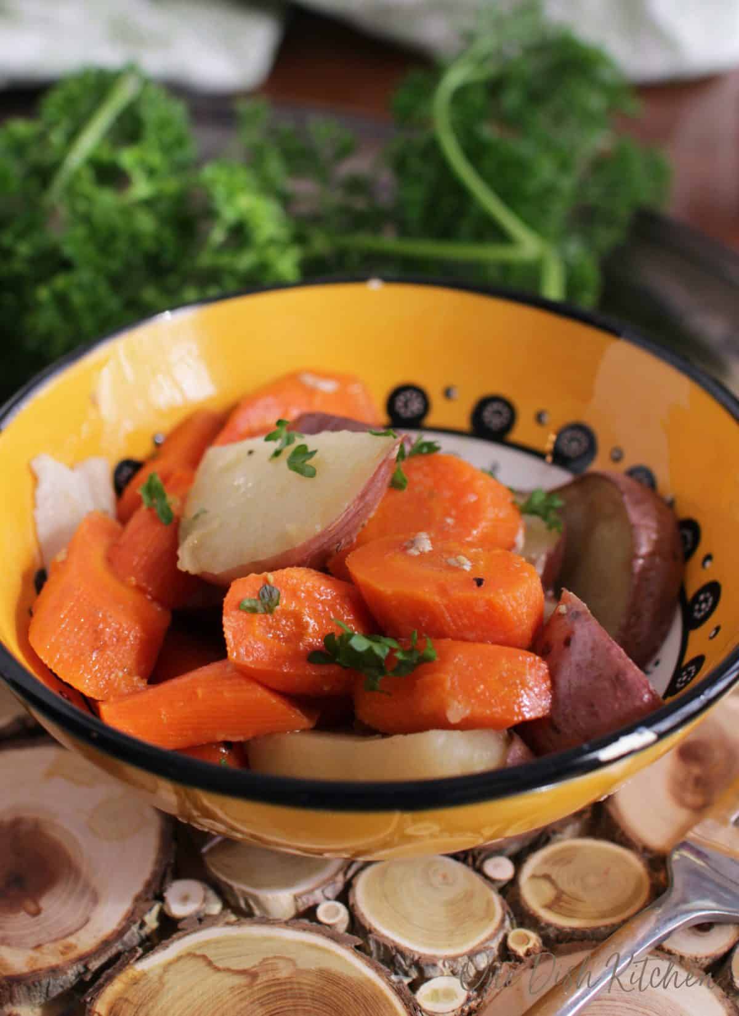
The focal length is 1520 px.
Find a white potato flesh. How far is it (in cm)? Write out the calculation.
Position in the image: (379, 755)
Opposite edges: (249, 757), (507, 753)
Size in the image = sqrt((507 - 249)^2 + (757 - 753)^2) = 258 px
True size: about 4.7 cm
Depth = focal length * true size / size in the image = 1520 * 4.7 / 258 = 27.7 cm
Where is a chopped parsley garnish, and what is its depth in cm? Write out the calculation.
Position in the image: (372, 654)
Opposite edges: (308, 654), (433, 660)
Size in the image = sqrt((433 - 308)^2 + (660 - 654)^2) = 125 px
True size: about 2.3 cm
Depth = focal length * true size / size in the image = 1520 * 2.3 / 125 = 28.0 cm
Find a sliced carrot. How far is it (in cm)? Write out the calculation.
Position in the image: (206, 710)
Opposite edges: (101, 712), (314, 712)
Size in the image = 314 - 101 = 213 px
True size: about 4.0 cm
Depth = focal length * true size / size in the image = 1520 * 4.0 / 213 = 28.5 cm
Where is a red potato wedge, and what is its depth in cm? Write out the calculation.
Position in the image: (280, 504)
Opposite edges: (181, 543), (394, 461)
Size in the image = sqrt((394 - 181)^2 + (543 - 461)^2) = 228 px
True size: about 4.6 cm
Depth = focal length * true size / size in the image = 1520 * 4.6 / 228 = 30.7 cm
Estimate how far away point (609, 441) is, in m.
0.372
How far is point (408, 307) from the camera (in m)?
0.389
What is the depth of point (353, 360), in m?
0.392
